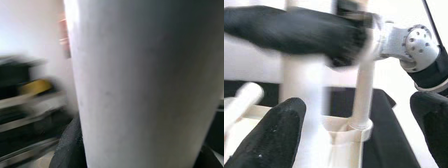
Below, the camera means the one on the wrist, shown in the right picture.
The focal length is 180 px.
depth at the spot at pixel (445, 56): 0.241 m
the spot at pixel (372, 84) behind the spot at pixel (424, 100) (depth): 0.293 m
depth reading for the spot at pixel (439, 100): 0.077 m
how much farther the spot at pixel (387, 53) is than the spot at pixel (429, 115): 0.149 m
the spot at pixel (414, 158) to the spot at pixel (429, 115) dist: 0.336 m
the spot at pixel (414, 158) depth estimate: 0.361 m
